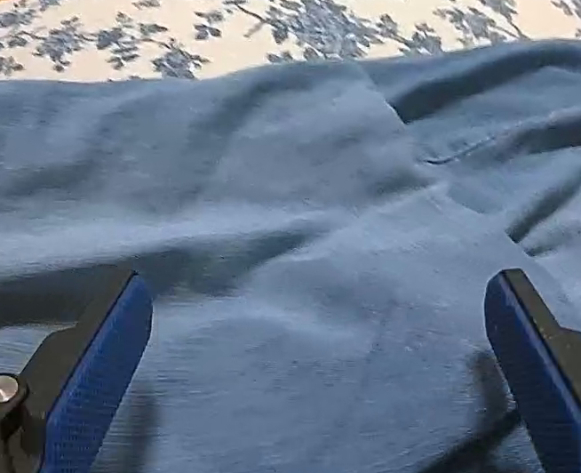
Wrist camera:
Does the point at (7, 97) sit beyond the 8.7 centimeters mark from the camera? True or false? True
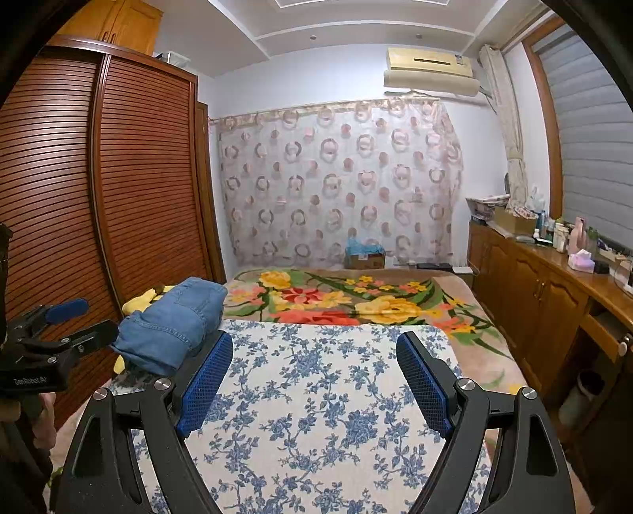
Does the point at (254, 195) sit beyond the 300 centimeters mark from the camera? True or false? False
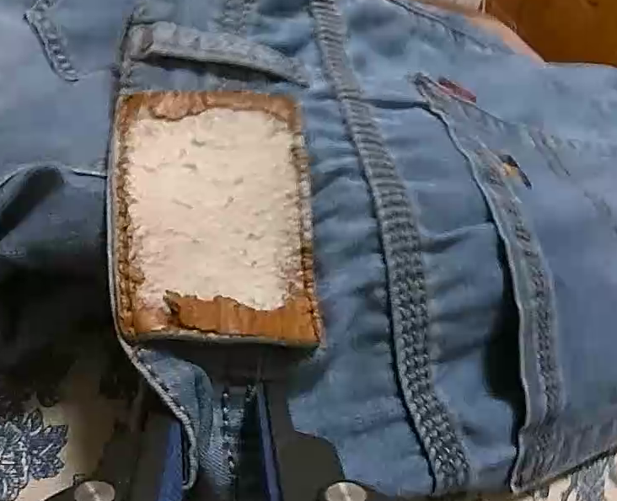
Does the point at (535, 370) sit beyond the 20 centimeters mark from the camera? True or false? False
